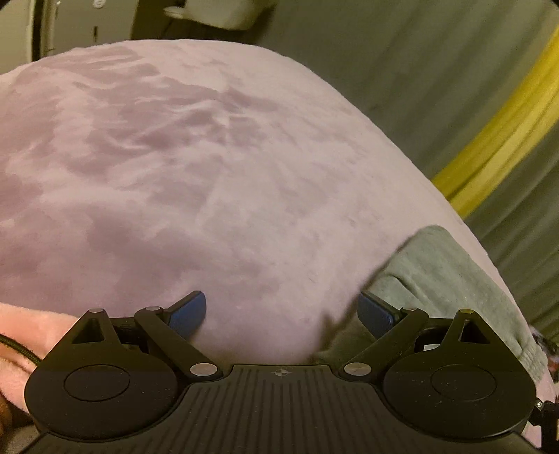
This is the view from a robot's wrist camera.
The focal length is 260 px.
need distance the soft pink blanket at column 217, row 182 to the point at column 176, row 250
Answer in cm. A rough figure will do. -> 7 cm
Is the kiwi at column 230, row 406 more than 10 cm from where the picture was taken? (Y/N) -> I don't see the kiwi anywhere in the frame.
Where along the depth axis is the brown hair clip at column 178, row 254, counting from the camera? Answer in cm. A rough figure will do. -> I don't see the brown hair clip anywhere in the frame.
